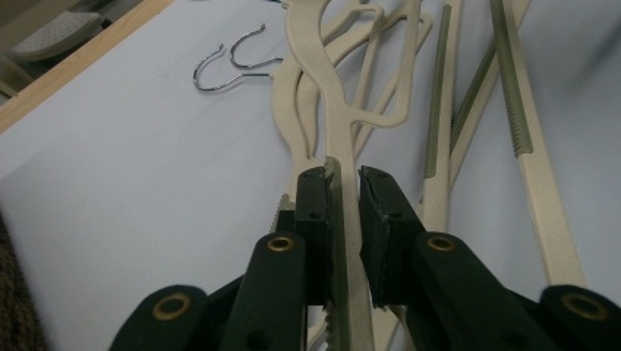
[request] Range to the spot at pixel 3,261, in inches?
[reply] 8.3
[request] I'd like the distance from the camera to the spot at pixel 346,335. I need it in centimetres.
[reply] 8.2
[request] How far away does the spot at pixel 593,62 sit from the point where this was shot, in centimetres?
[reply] 18.9
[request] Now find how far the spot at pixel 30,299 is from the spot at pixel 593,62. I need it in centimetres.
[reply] 38.6
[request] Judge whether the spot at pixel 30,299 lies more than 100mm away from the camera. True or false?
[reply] True
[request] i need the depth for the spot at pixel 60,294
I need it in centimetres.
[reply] 20.5
